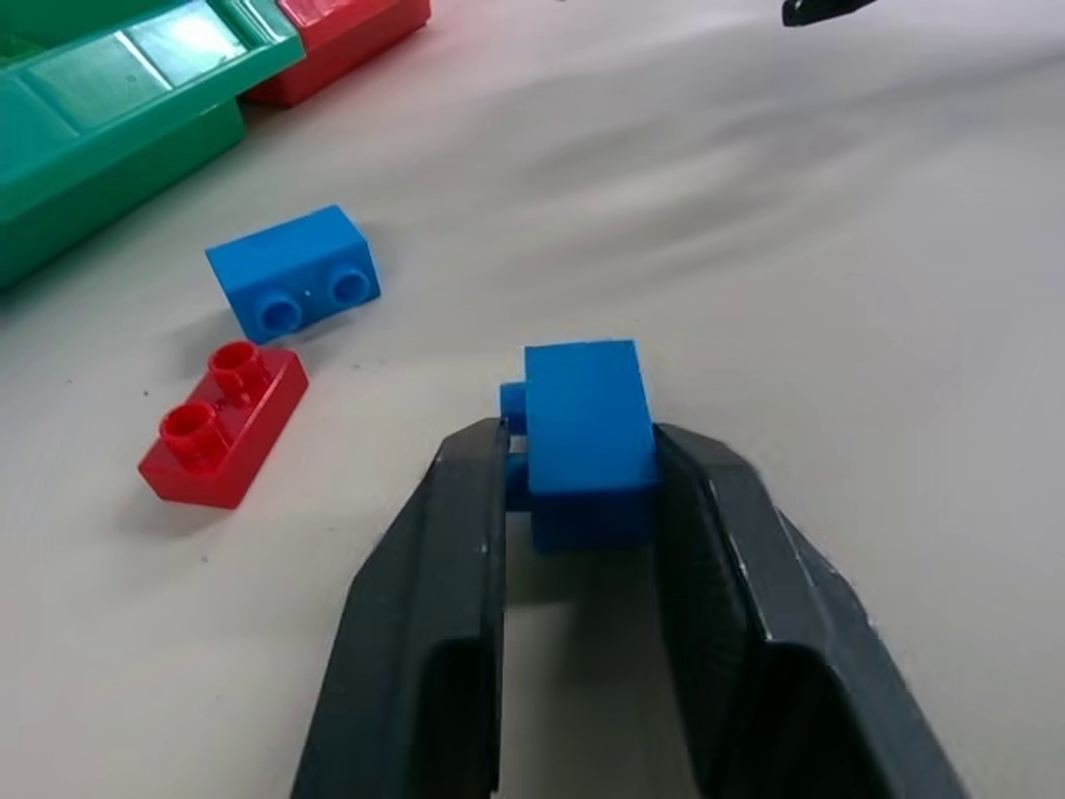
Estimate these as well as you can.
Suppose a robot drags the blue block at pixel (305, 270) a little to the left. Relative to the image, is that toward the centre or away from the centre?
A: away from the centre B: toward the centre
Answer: A
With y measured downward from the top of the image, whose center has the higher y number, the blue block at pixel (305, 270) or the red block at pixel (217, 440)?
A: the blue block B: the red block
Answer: B
